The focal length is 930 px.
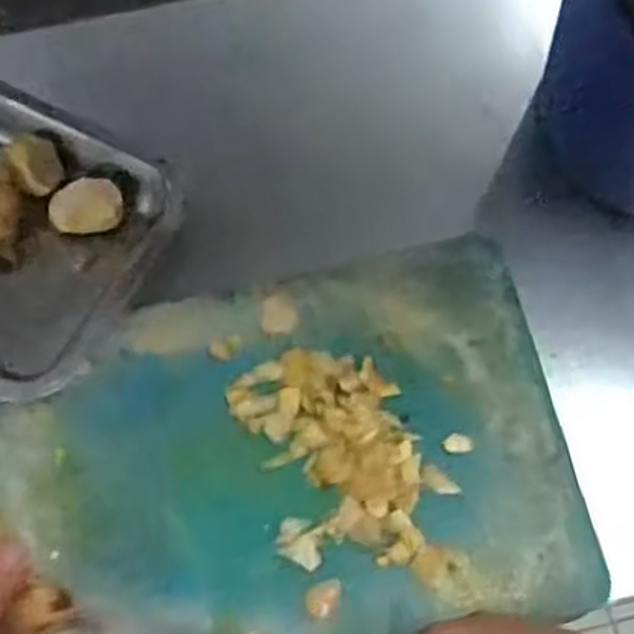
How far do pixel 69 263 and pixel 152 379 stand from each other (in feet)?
0.33

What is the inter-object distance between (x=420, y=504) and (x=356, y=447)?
4.9 centimetres

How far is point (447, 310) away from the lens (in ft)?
1.88

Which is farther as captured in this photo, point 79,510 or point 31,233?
point 31,233

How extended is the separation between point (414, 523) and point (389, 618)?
5.5 centimetres

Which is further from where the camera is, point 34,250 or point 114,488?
point 34,250

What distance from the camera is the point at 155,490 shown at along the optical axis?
1.765 ft

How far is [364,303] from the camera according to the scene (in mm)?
573

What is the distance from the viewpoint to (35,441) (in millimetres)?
538

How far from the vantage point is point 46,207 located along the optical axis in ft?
1.95

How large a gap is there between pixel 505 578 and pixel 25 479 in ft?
0.92

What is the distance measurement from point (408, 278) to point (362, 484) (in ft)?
0.43

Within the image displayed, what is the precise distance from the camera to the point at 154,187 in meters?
0.58

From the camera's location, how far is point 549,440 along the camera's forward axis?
54.3cm

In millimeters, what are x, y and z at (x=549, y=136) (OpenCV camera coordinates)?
(146, -114, 594)

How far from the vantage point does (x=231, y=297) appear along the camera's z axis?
57.1cm

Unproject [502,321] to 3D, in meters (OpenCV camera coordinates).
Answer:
(0.113, 0.003, 0.568)

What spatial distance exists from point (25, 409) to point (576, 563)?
330mm

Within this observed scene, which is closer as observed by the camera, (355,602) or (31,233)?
(355,602)

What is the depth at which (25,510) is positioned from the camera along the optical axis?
0.53 metres

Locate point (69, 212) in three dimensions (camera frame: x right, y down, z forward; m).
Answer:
(-0.155, -0.066, 0.582)
